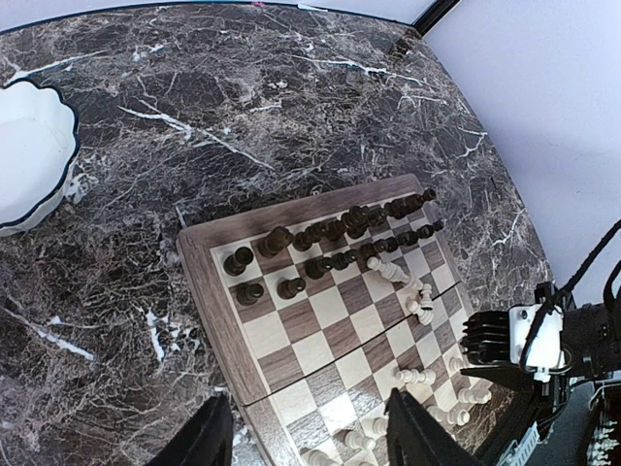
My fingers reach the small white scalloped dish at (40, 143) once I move 23.6 cm to the left, 7.0 cm up and 17.4 cm forward.
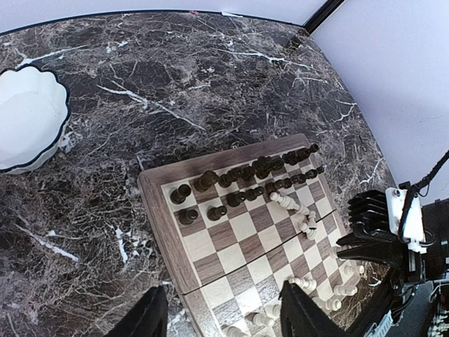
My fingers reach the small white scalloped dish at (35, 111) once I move 23.6 cm to the left, 5.7 cm up and 18.4 cm forward.
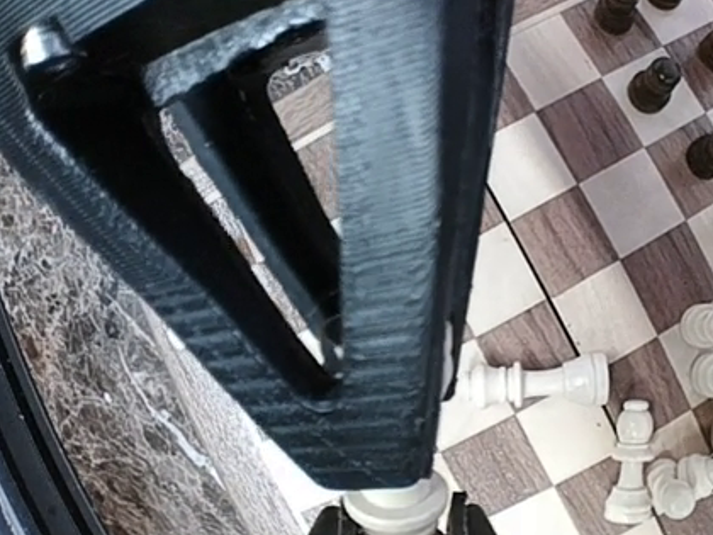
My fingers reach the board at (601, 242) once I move 7.1 cm to the right, 0.0 cm up and 11.4 cm forward.
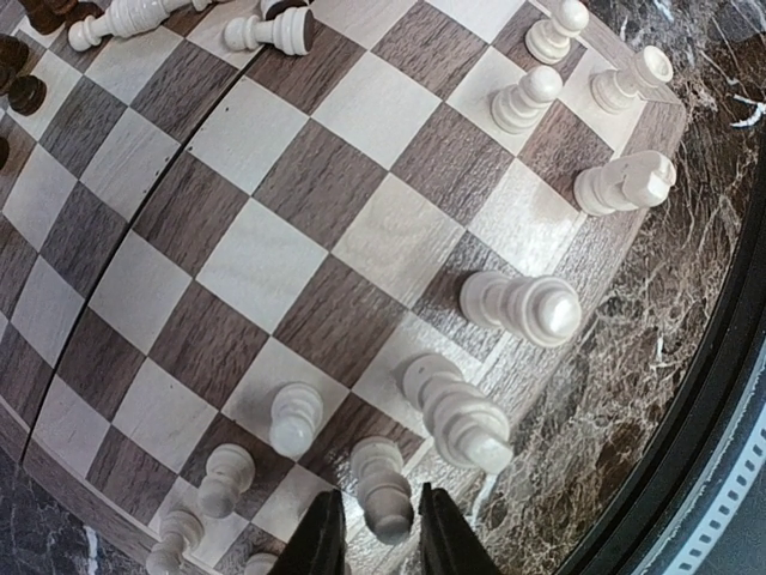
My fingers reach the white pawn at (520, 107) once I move 4.2 cm to the right, 9.2 cm up and 6.2 cm forward.
